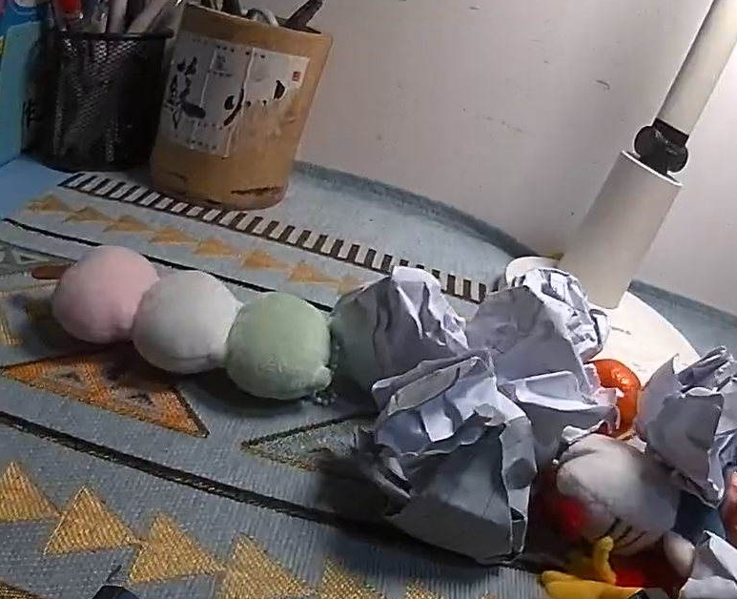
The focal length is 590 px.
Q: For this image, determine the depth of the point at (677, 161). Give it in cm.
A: 33.7 cm, roughly.
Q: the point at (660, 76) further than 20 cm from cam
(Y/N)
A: Y
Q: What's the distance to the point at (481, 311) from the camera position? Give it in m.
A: The point at (481, 311) sits about 0.235 m away.
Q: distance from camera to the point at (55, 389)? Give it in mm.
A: Maybe 192 mm.
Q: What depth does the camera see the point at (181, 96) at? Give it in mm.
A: The depth is 331 mm.
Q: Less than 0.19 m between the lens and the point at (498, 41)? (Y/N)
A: N
